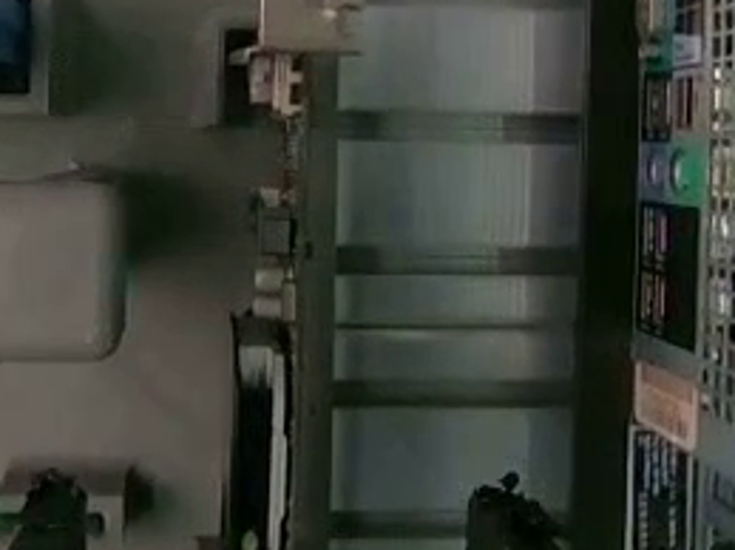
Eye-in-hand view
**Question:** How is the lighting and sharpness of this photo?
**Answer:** The photo is dim and rather blurry, with little fine detail.

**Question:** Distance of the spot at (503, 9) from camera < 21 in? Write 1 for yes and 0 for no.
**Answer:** 1

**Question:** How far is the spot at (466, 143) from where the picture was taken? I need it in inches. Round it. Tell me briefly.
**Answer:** Around 13 in.

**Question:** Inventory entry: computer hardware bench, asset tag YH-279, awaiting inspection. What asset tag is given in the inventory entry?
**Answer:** The asset tag is YH-279.

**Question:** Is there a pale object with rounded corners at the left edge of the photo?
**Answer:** Yes, there is.

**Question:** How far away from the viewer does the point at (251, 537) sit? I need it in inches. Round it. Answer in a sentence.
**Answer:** That's 10 in.

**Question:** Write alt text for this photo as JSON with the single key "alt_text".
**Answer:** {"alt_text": "Dim view of a grey surface with electronic parts, a metal frame with crossbars, and a panel of computer ports on the right"}

